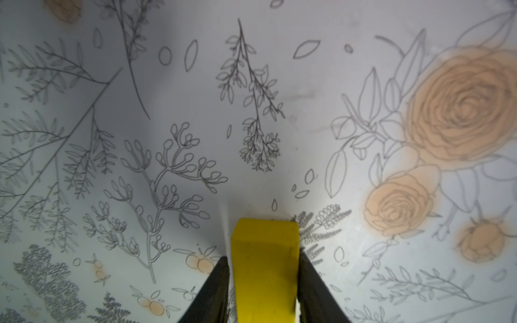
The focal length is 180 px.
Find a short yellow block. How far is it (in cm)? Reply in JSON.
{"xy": [264, 240], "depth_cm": 8.1}
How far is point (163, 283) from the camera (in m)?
0.12
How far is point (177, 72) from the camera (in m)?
0.08
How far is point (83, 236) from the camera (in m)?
0.12
